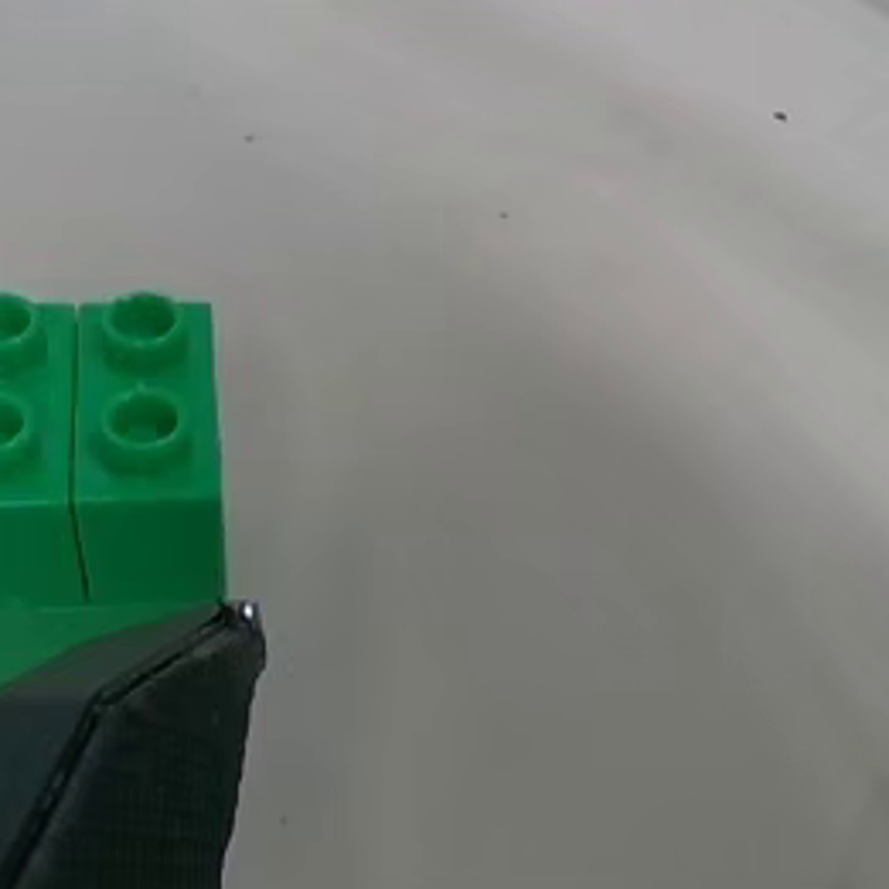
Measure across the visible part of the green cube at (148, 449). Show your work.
Real span ≈ 1.5 cm
Edges: (76, 449), (219, 449)
Apparent span = 219 - 76 = 143 px
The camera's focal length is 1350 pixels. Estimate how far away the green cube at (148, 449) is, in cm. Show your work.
Distance from the camera = focal length × real span / apparent span = 1350 × 1.5 / 143 = 14.2 cm
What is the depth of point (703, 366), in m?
0.224
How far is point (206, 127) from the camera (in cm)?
23.6
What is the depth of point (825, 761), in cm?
18.1
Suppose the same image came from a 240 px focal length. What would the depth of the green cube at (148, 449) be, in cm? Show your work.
Distance from the camera = focal length × real span / apparent span = 240 × 1.5 / 143 = 2.5 cm
